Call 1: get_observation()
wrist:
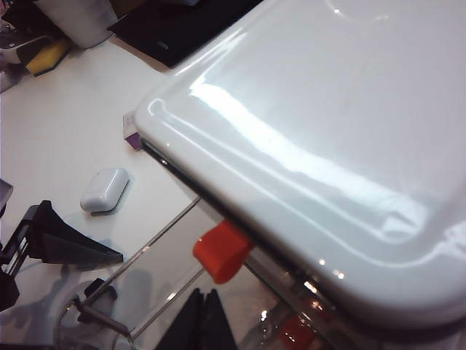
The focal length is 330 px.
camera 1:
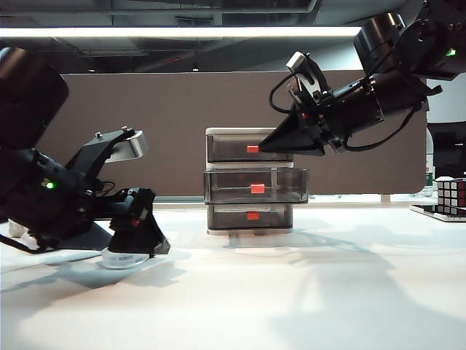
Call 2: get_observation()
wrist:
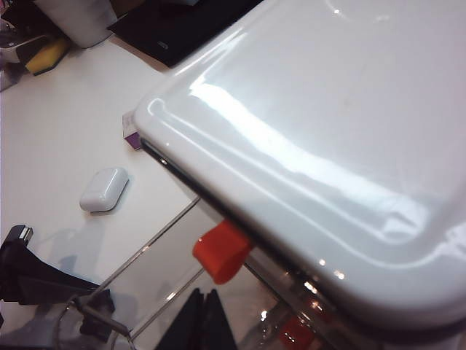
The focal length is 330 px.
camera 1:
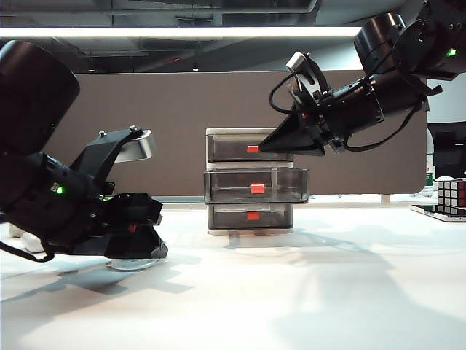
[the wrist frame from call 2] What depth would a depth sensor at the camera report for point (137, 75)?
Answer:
23.2 in
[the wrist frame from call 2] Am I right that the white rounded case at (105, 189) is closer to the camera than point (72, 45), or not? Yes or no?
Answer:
yes
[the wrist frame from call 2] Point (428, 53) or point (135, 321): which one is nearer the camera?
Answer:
point (428, 53)
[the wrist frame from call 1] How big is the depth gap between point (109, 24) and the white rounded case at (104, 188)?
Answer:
17.9 in
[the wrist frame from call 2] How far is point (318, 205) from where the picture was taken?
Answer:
2.9 in
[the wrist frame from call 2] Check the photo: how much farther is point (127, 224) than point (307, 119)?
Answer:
9.7 in
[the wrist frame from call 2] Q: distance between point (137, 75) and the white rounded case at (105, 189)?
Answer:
11.9 in
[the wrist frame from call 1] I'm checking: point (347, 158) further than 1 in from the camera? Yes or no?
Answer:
yes
